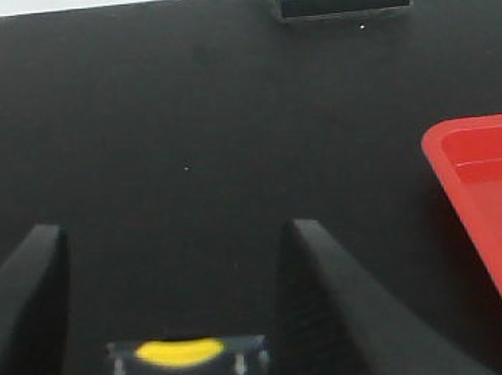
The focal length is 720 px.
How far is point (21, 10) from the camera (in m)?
0.923
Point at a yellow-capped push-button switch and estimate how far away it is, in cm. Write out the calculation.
Location: (169, 355)
Edge pixels: (137, 356), (222, 351)
Size in the image = √((222 − 137)² + (356 − 351)²) = 85 px
Actual size ≈ 1.2 cm
Depth = focal length × actual size / size in the image = 720 × 1.2 / 85 = 10.2 cm
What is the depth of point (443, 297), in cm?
46.8
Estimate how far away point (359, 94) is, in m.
0.684
